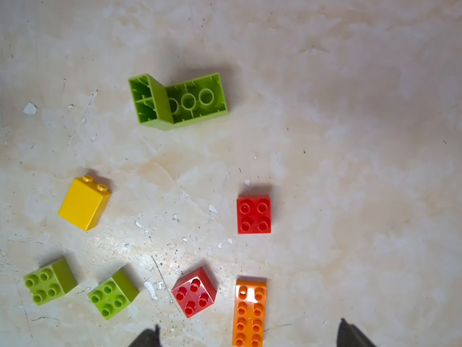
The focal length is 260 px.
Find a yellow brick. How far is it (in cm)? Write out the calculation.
Position in the image: (87, 197)
Endpoints: (73, 224), (95, 182)
Size in pixels = sqrt((95 - 73)^2 + (224 - 182)^2) = 47 px
Actual size: about 4.3 cm
Depth = focal length * actual size / size in pixels = 260 * 4.3 / 47 = 23.8 cm
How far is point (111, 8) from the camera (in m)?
0.237
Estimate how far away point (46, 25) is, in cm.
24.0
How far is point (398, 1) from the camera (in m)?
0.231
